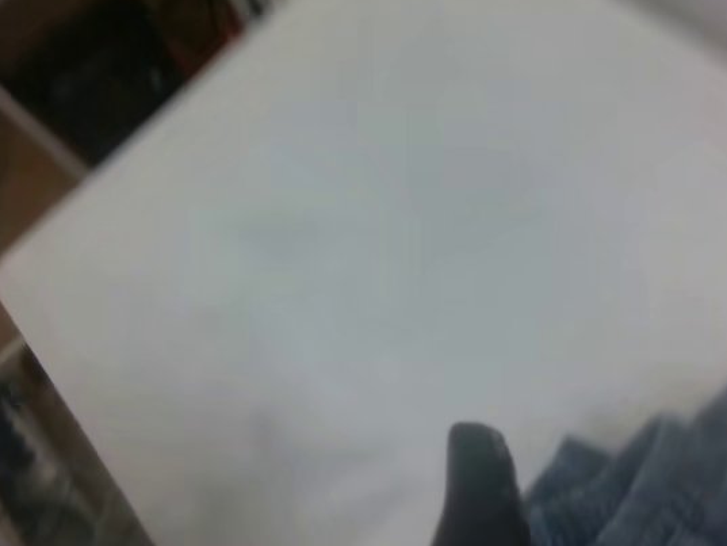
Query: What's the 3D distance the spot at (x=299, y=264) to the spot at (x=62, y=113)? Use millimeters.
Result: 1077
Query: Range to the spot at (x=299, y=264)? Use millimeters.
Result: 723
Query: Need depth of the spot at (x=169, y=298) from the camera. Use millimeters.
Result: 749
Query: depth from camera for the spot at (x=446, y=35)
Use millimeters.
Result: 768
